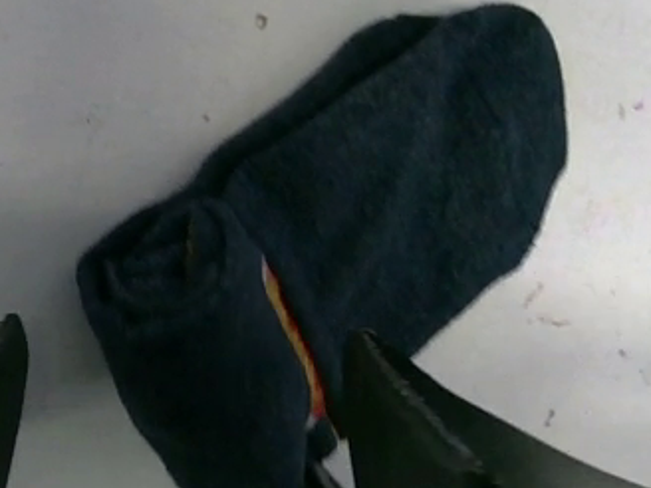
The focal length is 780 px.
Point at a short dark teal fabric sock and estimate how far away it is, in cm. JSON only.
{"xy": [384, 195], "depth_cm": 17.6}
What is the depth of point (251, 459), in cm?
15.9
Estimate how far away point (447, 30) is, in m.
0.174
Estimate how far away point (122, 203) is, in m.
0.163
